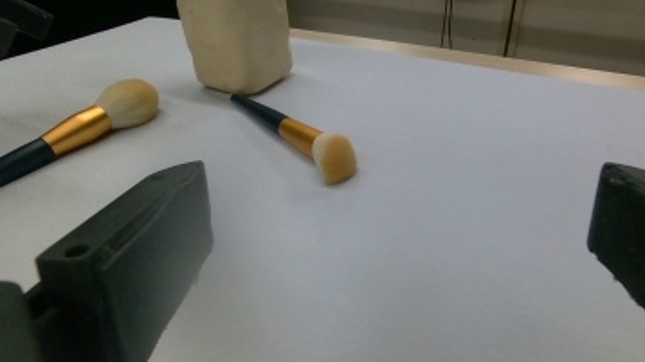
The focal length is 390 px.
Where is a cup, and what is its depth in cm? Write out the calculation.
Location: (235, 22)
Edges: (185, 35), (287, 22)
Span in pixels = √((287 − 185)² + (35 − 22)²) = 103 px
True span ≈ 9.6 cm
Distance = focal length × true span / span in pixels = 390 × 9.6 / 103 = 36.3 cm
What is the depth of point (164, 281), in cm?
7.0
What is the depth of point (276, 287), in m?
0.20
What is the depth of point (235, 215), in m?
0.24
